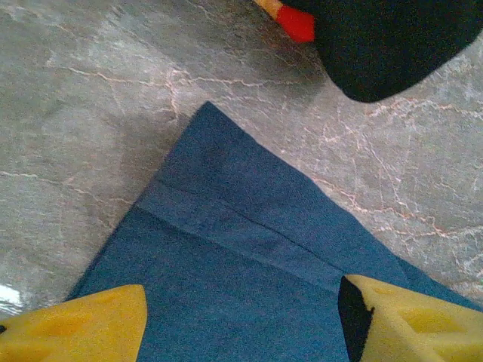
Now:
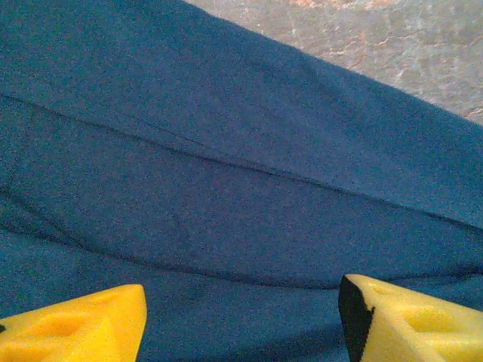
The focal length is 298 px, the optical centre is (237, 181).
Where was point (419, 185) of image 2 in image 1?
out of view
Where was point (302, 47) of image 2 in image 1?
hidden
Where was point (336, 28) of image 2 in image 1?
hidden
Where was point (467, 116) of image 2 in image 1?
out of view
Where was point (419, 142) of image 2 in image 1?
out of view
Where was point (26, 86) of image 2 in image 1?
hidden
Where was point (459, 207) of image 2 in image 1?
out of view
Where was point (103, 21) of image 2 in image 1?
[174, 276]
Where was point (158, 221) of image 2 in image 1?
out of view
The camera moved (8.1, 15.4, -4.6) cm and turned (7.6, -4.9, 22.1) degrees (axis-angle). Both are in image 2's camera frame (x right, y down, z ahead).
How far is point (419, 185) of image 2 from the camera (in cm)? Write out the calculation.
Same point in image 1: out of view, so can't triangulate
Estimated depth ≈ 19.5 cm
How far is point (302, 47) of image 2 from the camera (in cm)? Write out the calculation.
Same point in image 1: hidden, so can't triangulate
Estimated depth ≈ 19.5 cm
